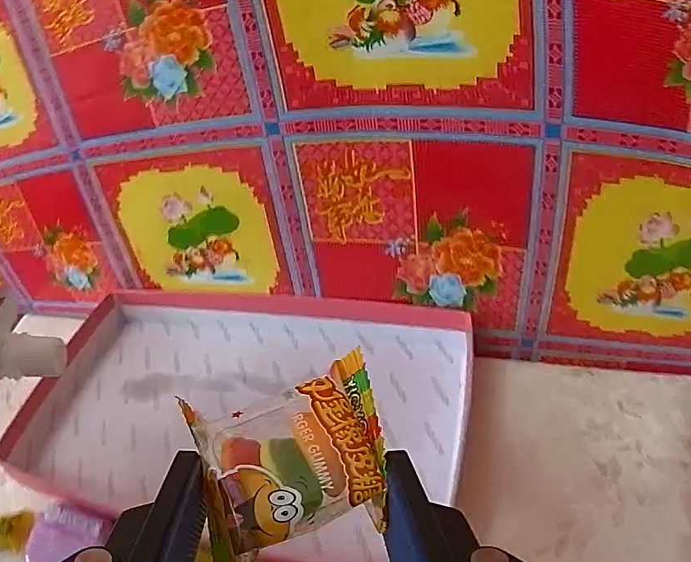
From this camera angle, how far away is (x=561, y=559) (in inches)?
8.11

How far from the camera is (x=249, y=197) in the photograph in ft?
0.98

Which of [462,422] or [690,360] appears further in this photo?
[690,360]

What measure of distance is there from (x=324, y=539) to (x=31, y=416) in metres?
0.21

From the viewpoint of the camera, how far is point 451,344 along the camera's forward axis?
0.32 meters

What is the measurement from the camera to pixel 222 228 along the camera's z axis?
317 mm

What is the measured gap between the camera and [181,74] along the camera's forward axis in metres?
0.25

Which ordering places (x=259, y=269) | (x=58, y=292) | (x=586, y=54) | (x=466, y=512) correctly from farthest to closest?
1. (x=58, y=292)
2. (x=259, y=269)
3. (x=466, y=512)
4. (x=586, y=54)

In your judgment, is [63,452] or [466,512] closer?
[466,512]

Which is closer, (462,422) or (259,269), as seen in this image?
(462,422)

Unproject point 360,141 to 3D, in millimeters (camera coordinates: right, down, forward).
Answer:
(9, -74, 262)

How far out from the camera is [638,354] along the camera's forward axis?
29.9cm

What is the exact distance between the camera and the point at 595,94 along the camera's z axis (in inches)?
8.40

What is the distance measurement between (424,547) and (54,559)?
238 millimetres

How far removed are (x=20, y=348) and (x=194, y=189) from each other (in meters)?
0.17

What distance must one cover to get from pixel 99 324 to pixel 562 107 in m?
0.35

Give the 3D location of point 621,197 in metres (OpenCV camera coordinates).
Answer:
(0.148, -0.047, 0.240)

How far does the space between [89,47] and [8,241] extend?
0.677 ft

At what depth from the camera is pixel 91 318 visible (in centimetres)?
35.2

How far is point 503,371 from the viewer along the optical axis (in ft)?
1.03

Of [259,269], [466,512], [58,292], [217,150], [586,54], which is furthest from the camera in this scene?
[58,292]

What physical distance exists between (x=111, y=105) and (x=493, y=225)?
235 mm

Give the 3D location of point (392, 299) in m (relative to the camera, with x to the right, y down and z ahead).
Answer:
(0.030, 0.012, 0.323)
